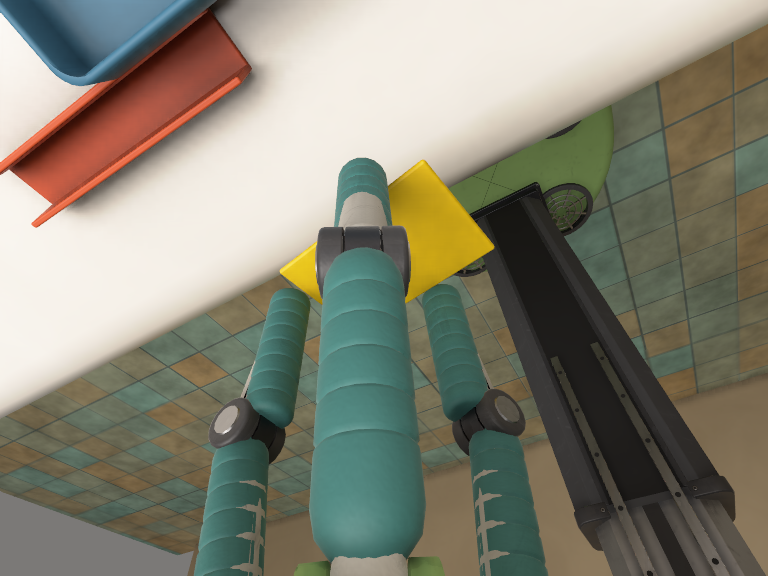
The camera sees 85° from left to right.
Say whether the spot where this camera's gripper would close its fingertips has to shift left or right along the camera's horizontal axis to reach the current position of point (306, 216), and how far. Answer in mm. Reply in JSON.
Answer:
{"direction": "left", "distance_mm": 37}

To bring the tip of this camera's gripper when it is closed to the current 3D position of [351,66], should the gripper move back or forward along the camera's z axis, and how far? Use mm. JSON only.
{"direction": "forward", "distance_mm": 51}

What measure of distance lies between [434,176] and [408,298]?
0.153 feet

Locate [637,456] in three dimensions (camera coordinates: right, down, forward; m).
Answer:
(0.286, 0.190, 0.477)

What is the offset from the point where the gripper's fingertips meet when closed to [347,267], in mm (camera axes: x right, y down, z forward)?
(0, -3, -65)

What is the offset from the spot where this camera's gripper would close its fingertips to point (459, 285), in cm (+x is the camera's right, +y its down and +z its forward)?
(25.4, -0.8, 125.8)

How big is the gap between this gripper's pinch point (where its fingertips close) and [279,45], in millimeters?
117

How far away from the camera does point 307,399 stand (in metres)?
1.766

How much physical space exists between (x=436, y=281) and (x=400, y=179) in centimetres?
4.0

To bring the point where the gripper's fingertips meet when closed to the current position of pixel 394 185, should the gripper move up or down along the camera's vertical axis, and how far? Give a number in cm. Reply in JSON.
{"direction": "up", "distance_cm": 2.9}

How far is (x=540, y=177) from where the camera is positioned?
0.888m

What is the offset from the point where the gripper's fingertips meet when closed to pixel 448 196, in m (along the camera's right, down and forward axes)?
(0.025, -0.026, -0.008)

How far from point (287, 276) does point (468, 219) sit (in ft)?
0.203

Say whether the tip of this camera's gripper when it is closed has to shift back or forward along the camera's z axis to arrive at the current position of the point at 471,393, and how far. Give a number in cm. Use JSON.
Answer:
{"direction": "back", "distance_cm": 1.9}

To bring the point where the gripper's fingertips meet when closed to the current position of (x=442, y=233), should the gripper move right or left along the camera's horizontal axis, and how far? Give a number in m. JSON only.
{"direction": "right", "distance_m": 0.024}

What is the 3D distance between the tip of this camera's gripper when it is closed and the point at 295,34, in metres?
0.117

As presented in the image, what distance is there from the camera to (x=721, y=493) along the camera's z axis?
1.388ft

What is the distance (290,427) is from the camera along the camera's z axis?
6.228 ft

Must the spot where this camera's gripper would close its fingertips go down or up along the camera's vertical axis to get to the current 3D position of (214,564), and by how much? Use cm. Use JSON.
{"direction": "down", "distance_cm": 5.5}

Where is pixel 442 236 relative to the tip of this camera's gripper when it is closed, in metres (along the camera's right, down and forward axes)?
(0.024, -0.016, 0.001)
